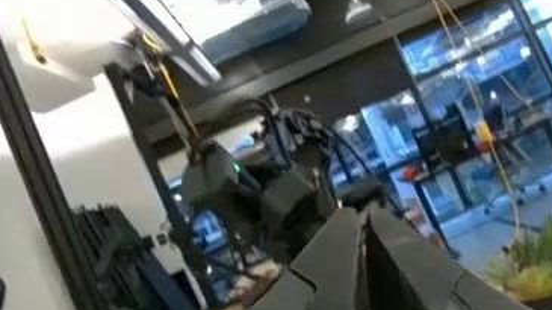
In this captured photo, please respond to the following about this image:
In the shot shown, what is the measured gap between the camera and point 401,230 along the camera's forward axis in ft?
0.30

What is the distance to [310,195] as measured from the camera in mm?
492

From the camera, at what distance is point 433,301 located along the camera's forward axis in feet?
0.21

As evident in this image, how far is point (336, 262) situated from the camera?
0.08 m

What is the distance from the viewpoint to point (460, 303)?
0.06 metres
